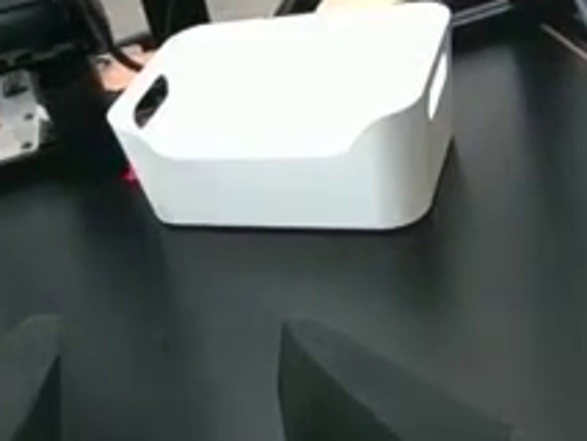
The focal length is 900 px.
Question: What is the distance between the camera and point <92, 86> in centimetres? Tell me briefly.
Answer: Roughly 67 centimetres.

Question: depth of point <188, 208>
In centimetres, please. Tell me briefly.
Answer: Close to 57 centimetres.

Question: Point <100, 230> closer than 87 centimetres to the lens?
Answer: Yes

